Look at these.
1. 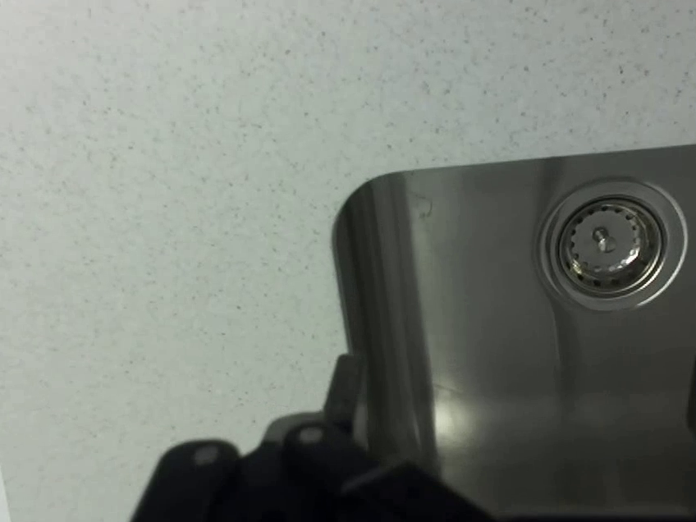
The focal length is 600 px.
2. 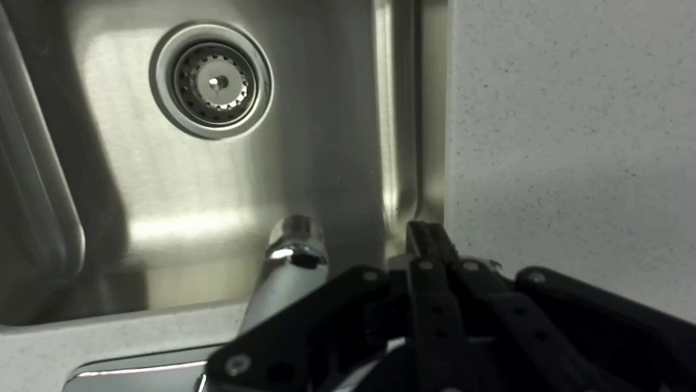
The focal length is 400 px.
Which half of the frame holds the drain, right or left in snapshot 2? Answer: Left
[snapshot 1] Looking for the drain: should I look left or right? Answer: Right
